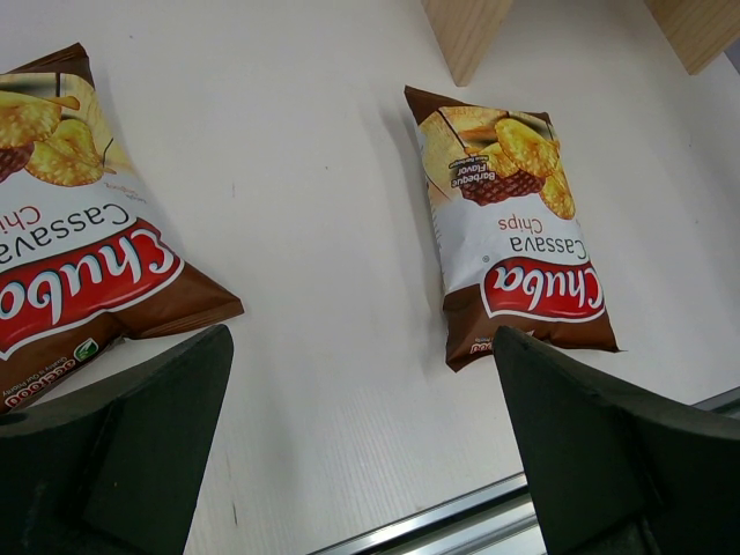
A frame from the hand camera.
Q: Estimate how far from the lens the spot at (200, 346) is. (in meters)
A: 0.123
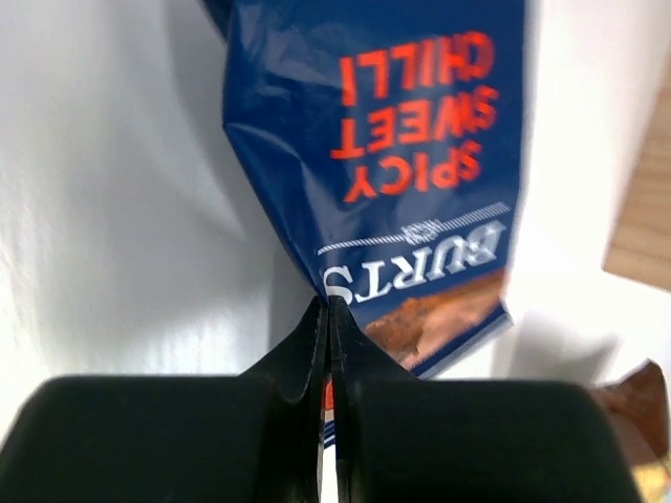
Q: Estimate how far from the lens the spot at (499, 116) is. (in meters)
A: 0.144
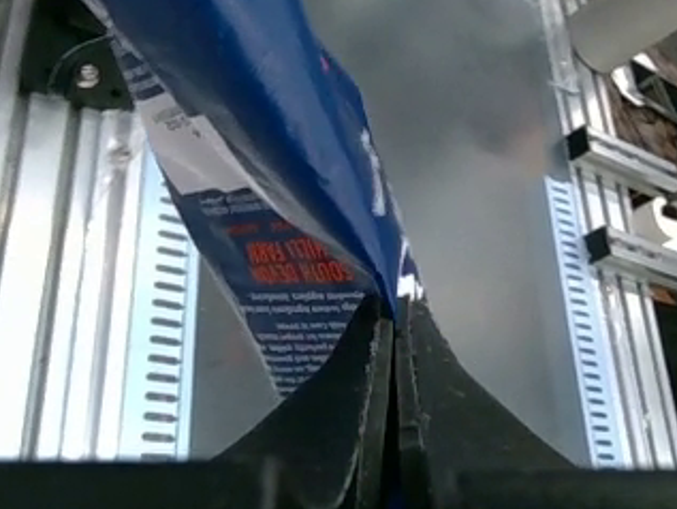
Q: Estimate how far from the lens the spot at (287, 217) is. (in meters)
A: 0.142
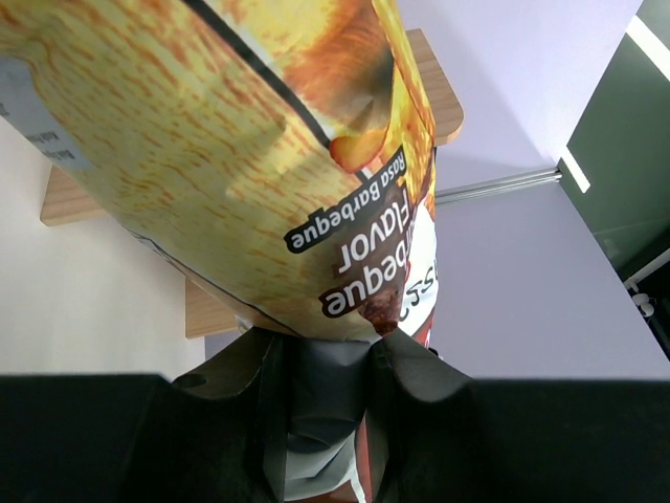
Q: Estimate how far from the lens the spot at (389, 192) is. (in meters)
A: 0.095
